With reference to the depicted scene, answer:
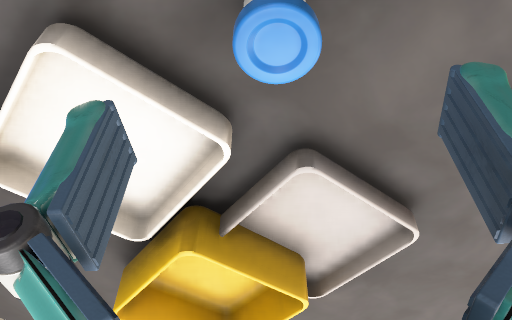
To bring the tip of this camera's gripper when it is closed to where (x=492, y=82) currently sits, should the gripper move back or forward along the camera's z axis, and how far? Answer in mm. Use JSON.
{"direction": "back", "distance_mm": 23}

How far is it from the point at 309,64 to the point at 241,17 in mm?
28

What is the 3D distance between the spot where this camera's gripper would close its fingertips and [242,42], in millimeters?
31

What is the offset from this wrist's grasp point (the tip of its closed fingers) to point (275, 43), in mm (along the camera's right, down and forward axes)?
(-1, -26, 15)

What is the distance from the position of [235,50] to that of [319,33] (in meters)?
0.029

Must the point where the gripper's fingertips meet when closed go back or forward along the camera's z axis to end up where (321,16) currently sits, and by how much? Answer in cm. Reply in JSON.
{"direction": "forward", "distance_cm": 4.3}

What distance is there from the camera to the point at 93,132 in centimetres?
12.0

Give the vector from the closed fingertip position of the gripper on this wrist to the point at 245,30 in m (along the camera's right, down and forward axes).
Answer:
(-0.011, -0.029, 0.010)

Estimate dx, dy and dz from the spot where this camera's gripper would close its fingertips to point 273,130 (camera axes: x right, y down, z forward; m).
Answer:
(0.001, -0.001, 0.083)

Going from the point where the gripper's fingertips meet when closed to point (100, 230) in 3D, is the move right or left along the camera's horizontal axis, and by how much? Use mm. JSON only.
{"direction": "left", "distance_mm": 49}

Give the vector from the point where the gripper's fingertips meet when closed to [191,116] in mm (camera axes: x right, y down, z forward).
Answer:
(-35, -4, 52)

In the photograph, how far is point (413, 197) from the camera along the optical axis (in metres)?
0.251

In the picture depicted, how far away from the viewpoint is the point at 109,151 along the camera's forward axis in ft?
0.411

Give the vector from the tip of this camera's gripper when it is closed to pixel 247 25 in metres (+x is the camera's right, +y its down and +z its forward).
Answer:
(-0.010, -0.030, 0.009)

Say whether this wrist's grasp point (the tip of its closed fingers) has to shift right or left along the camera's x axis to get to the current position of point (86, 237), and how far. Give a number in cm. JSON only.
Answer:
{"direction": "left", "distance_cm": 4.9}

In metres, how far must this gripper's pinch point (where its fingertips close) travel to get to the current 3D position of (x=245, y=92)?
0.071

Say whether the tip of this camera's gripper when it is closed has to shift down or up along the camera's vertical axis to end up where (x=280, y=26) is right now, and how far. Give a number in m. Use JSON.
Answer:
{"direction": "up", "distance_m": 0.030}

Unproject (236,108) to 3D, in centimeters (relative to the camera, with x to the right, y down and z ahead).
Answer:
(-0.9, -2.4, 20.9)

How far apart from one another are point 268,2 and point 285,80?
2.9 cm

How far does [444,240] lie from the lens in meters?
0.278
